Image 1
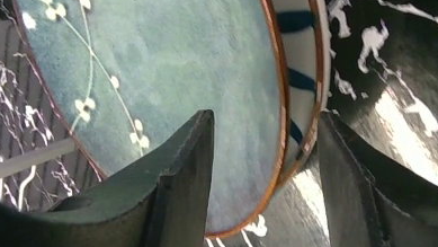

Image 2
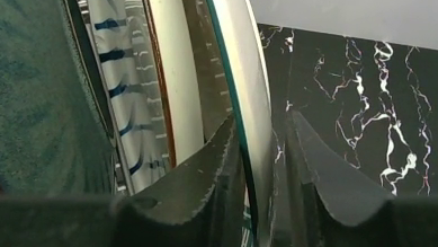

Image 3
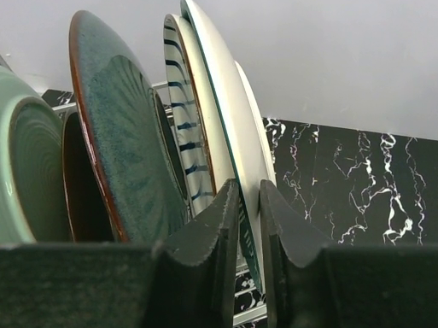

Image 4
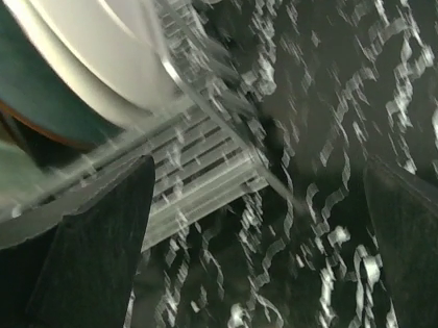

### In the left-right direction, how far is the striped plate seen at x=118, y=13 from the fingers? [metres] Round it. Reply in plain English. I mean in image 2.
Close to 0.09 metres to the left.

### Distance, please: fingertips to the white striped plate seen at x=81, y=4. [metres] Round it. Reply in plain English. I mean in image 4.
0.20 metres.

